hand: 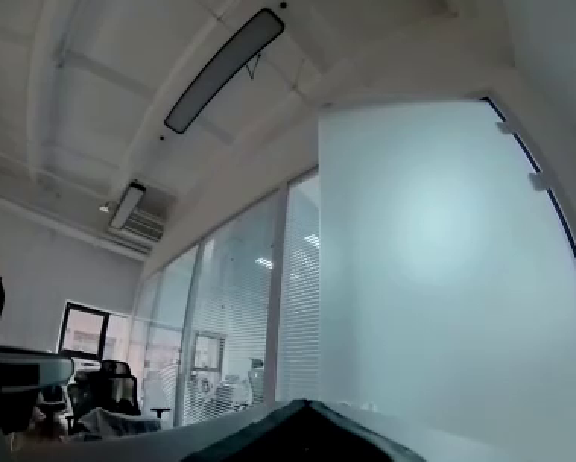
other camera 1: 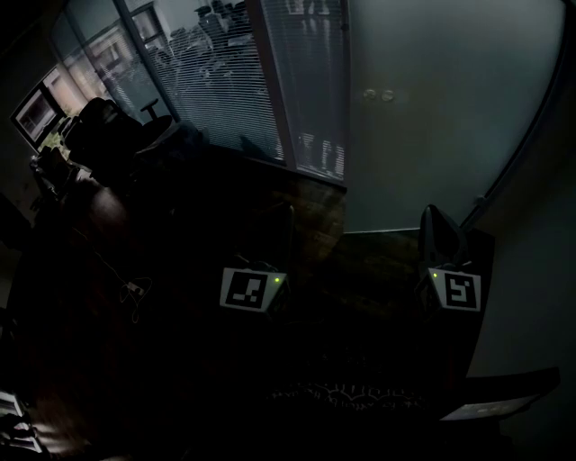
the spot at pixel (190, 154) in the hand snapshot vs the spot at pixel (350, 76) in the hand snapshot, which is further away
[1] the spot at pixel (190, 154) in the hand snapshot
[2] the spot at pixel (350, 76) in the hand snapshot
1
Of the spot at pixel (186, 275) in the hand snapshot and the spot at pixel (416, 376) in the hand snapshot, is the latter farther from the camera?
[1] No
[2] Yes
1
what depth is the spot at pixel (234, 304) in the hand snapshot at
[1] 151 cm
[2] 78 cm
1
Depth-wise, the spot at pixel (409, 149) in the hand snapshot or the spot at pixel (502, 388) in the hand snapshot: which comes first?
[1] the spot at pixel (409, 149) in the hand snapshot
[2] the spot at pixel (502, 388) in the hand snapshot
2
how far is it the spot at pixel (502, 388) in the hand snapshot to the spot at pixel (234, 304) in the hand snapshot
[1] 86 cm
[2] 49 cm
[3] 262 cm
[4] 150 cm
4
